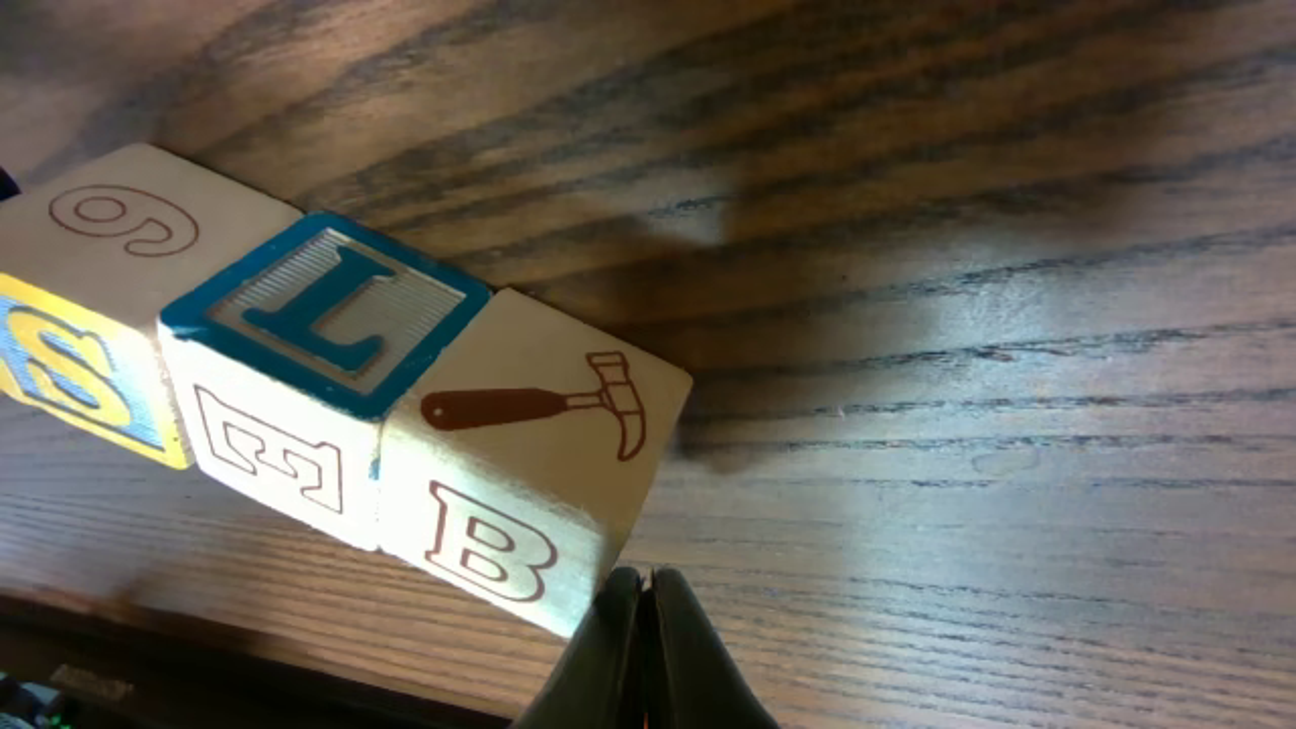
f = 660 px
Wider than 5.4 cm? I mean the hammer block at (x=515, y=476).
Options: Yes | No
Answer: No
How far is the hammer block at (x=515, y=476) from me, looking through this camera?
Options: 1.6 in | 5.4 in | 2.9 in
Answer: 2.9 in
